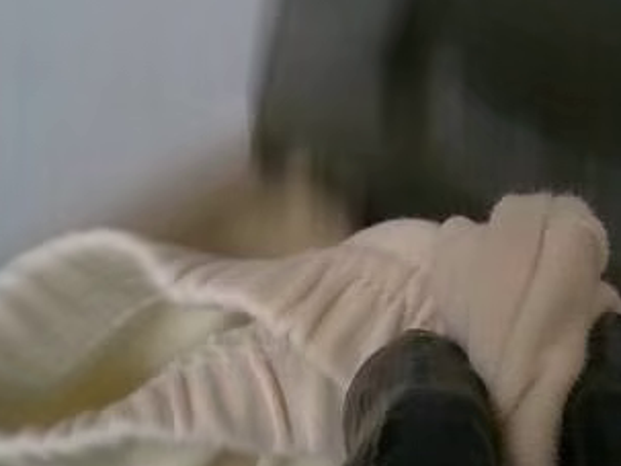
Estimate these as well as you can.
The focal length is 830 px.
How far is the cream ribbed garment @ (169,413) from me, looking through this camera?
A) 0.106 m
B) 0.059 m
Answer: A
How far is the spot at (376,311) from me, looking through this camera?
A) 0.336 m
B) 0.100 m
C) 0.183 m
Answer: B
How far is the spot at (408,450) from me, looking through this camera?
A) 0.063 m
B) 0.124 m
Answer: A
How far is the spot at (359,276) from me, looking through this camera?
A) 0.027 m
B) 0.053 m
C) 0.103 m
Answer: C
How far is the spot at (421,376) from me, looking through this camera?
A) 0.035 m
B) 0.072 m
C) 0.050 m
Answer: B
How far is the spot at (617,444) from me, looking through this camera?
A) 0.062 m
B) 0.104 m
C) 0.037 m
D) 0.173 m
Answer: A
